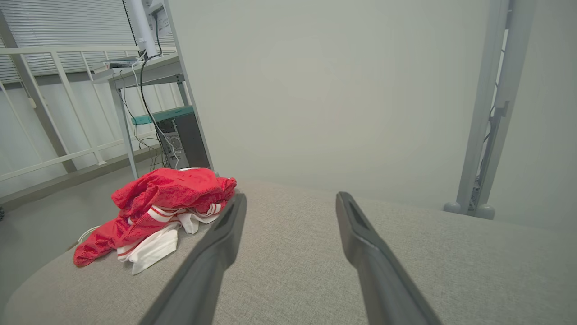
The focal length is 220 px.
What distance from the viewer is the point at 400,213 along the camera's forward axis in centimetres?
37.1

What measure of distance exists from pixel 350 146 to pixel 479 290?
0.491m

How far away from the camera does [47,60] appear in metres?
1.627

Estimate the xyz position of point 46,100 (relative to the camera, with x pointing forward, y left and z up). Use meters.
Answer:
(1.686, 1.923, 0.500)

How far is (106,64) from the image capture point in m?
1.248

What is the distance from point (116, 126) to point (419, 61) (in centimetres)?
257.1

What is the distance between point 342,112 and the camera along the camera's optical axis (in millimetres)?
650

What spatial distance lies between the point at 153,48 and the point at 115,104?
663mm

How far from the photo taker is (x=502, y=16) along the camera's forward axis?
0.413 meters

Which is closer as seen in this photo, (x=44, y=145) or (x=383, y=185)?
(x=383, y=185)

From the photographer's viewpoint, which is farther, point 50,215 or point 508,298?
point 50,215

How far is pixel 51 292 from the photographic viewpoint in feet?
0.969

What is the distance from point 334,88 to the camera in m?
0.635

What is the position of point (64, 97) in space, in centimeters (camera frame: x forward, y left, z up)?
(177.6, 185.0, 54.7)

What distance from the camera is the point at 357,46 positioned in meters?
0.564

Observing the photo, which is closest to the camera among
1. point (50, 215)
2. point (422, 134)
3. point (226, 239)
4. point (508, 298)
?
point (226, 239)

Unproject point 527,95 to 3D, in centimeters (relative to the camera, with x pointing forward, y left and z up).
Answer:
(43.8, -50.2, 14.1)

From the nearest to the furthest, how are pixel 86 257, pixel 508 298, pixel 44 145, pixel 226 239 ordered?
1. pixel 226 239
2. pixel 508 298
3. pixel 86 257
4. pixel 44 145

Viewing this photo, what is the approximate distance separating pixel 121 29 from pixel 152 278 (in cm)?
263.3

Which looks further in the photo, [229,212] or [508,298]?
[508,298]

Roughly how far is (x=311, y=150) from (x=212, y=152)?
19.53 inches

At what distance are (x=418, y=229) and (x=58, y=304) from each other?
1.644ft

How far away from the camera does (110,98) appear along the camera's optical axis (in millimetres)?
2072
